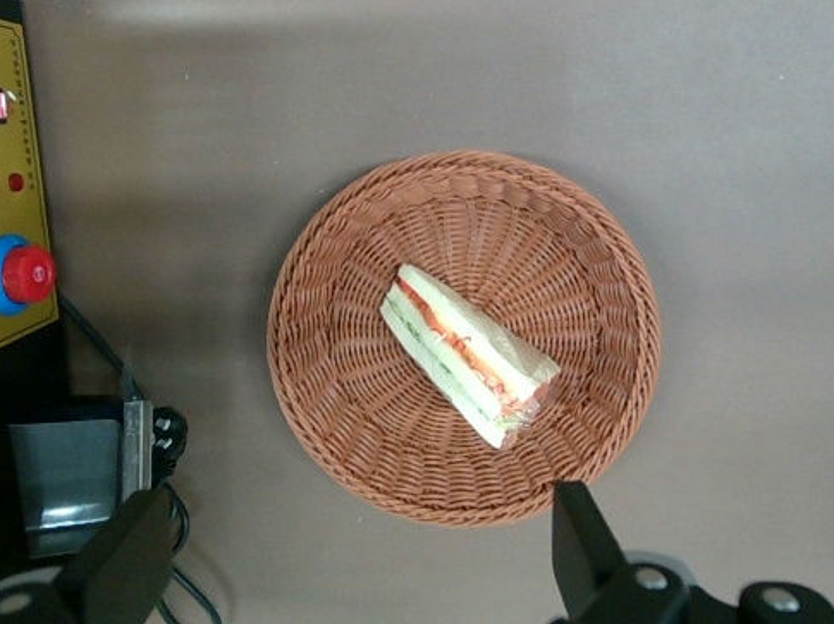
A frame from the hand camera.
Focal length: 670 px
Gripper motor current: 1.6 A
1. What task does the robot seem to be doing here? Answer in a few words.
picking or placing a sandwich
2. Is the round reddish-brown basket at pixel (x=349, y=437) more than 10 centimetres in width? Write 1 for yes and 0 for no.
1
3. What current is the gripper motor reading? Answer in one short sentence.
The gripper motor current is 1.6 A.
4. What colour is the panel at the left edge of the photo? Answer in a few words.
yellow
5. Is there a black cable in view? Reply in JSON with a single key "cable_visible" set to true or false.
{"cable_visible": true}
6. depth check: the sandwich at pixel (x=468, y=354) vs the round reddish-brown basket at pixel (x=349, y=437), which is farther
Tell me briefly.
The round reddish-brown basket.
